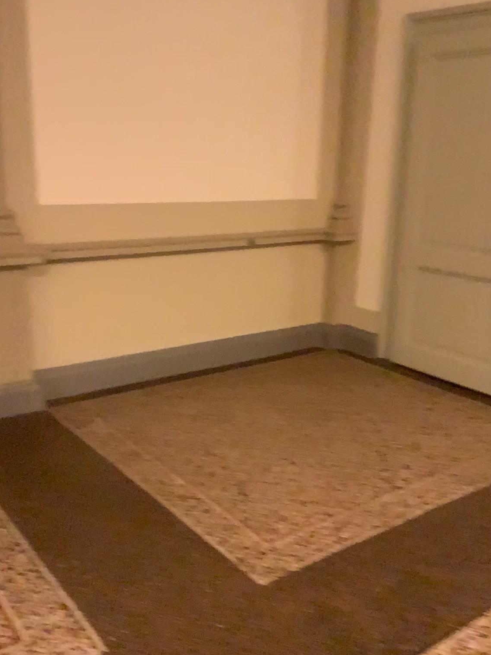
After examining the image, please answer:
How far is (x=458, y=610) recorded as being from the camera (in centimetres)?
224

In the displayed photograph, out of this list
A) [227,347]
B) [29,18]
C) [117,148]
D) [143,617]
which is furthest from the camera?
[227,347]

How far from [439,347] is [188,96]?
2.24 metres

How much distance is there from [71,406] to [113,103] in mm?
1753

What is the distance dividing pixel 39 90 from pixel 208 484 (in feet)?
7.42

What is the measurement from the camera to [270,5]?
452 centimetres

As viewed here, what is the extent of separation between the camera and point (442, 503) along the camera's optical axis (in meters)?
2.93

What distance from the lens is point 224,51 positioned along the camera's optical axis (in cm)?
439

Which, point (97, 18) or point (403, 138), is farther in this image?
point (403, 138)

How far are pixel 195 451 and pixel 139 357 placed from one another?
1.24 meters

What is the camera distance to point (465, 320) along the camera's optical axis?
427 centimetres

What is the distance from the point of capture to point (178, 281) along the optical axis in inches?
180

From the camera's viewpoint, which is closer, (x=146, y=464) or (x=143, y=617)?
(x=143, y=617)

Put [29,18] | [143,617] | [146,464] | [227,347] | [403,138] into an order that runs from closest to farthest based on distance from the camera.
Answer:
[143,617]
[146,464]
[29,18]
[403,138]
[227,347]

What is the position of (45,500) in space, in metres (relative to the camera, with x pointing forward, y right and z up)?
(2.89, -0.83, -0.72)

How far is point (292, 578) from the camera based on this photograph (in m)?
2.40

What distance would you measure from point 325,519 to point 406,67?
299 cm

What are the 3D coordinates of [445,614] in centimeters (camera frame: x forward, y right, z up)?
(222, 65, -93)

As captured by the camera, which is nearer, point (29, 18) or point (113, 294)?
point (29, 18)

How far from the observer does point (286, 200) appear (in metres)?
4.97

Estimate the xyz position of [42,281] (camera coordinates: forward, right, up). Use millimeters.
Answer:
(3979, -1152, 256)

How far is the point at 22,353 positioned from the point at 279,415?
4.91ft

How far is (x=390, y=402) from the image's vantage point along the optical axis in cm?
412
